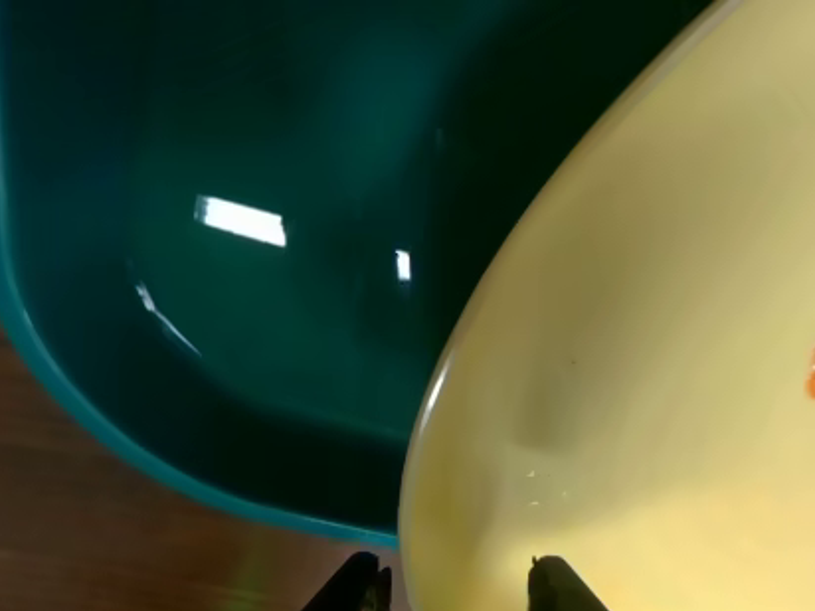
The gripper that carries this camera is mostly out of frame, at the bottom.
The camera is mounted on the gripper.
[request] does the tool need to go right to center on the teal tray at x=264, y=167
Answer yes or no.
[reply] no
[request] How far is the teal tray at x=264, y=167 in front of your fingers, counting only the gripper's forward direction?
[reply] Around 2.1 centimeters forward.
